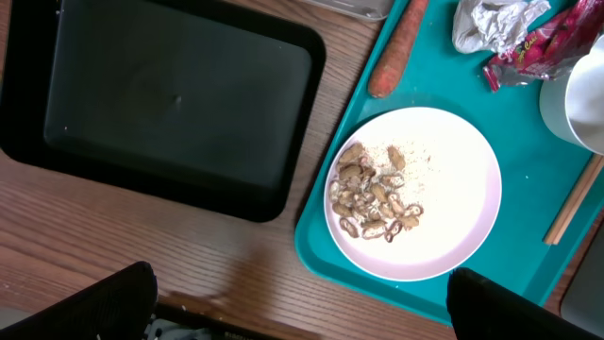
The plate located at (x=451, y=174), compared to the red crinkled snack wrapper, appears on the left side in the image.
Taking the black tray located at (x=160, y=88) as reference, the red crinkled snack wrapper appears on the right side in the photo.
The answer for where the plate located at (x=451, y=174) is vertically in the image relative to the black tray located at (x=160, y=88) is down.
